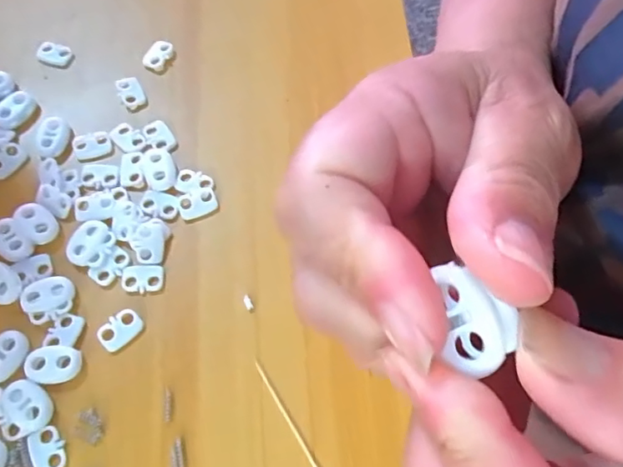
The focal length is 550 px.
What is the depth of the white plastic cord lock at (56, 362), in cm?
22.7
